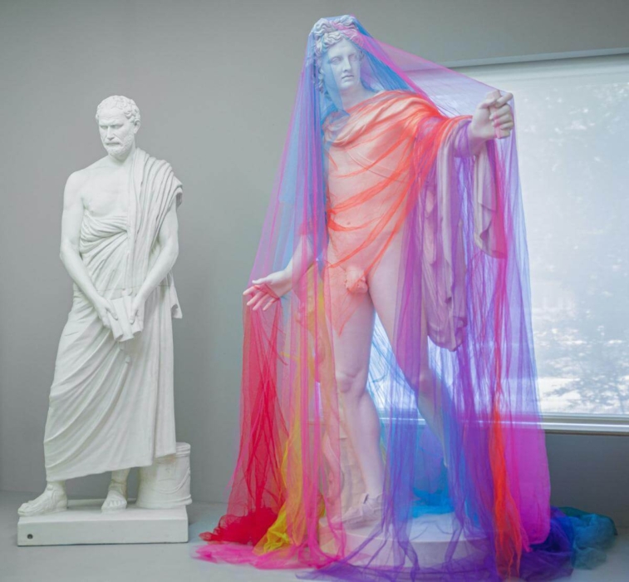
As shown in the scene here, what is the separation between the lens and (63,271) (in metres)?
4.60

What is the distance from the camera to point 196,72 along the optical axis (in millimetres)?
4551

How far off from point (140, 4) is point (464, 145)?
2.58m

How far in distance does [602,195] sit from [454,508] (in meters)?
2.06

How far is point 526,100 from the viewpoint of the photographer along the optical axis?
4.31m

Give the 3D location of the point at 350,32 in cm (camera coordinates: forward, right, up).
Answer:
(318, 14, 103)

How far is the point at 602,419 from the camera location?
4.05 metres

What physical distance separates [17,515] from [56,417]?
815 millimetres

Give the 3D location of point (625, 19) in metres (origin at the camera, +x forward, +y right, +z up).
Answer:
(4.07, 1.59, 1.39)

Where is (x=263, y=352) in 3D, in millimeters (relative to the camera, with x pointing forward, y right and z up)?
(3340, -212, -256)

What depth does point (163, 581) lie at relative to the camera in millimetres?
2873

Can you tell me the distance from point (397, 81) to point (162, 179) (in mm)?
1182

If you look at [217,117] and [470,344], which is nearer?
[470,344]

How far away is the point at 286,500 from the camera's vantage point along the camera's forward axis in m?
3.14

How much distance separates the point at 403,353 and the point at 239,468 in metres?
0.93

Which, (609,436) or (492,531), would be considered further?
(609,436)

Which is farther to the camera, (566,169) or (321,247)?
(566,169)

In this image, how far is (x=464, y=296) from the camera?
3.02 metres

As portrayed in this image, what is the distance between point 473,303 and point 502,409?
0.41 meters

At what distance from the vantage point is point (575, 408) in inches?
162

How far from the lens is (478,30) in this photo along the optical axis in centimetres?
424
